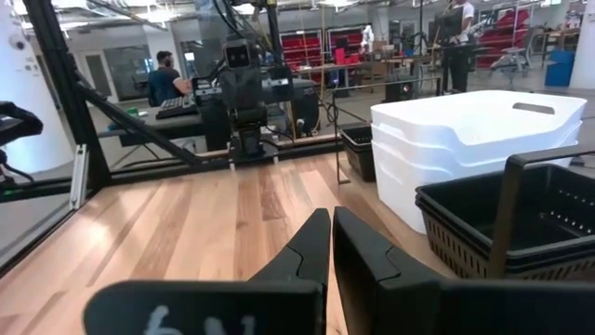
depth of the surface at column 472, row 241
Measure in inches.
9.2 inches
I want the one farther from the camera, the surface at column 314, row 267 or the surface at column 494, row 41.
the surface at column 494, row 41
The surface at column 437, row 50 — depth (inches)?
173.3 inches
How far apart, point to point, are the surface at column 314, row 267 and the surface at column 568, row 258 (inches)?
10.9 inches
